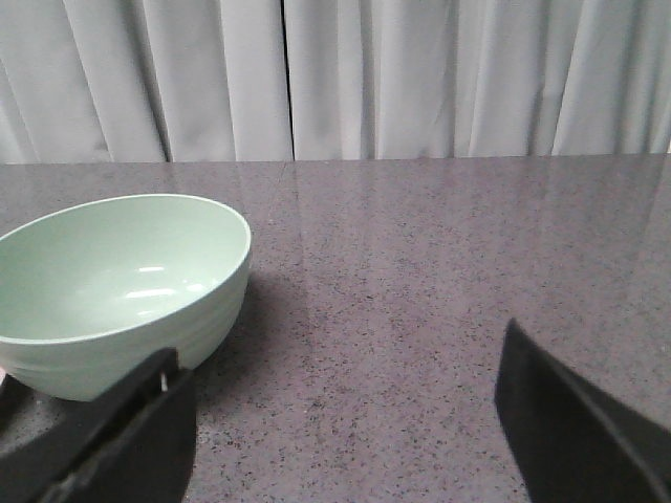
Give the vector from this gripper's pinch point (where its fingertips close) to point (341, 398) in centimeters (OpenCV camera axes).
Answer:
(0.3, 8.3, 25.7)

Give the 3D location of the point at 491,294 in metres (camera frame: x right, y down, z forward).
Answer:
(0.146, 0.051, 0.477)

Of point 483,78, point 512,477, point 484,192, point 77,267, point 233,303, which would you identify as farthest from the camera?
point 483,78

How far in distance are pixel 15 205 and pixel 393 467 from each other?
2.004 ft

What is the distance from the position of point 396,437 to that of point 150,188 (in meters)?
0.523

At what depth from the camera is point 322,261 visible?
1.767 feet

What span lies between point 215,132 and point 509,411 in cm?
74.1

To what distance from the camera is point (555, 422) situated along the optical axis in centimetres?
8.9

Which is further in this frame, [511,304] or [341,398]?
[511,304]

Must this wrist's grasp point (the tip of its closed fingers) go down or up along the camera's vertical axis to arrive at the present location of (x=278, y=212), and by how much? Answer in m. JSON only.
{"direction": "up", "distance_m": 0.066}

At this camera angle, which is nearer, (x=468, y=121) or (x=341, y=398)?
(x=341, y=398)

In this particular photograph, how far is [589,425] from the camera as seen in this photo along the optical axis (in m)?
0.078

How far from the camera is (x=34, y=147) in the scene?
80.3cm

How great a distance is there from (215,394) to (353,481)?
12.3 cm

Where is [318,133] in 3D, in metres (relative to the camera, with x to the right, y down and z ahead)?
(-0.021, -0.160, 0.779)

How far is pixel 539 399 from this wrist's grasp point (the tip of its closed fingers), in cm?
4.1

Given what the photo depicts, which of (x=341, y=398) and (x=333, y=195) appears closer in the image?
(x=341, y=398)

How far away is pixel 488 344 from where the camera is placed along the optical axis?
16.48 inches

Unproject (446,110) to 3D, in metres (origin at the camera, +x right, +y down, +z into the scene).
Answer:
(0.165, -0.187, 0.750)

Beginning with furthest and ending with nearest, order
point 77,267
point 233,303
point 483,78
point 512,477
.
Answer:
1. point 483,78
2. point 77,267
3. point 233,303
4. point 512,477

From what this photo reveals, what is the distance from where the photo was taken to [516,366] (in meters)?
0.103

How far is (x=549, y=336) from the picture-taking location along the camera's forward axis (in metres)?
0.425

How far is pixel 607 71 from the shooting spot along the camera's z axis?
71.0 cm

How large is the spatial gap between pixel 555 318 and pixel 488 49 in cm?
41.2

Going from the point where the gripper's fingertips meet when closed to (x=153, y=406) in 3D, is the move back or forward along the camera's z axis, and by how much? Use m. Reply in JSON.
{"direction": "back", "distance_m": 0.022}

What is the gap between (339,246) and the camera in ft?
1.848

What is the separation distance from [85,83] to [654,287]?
75.4 cm
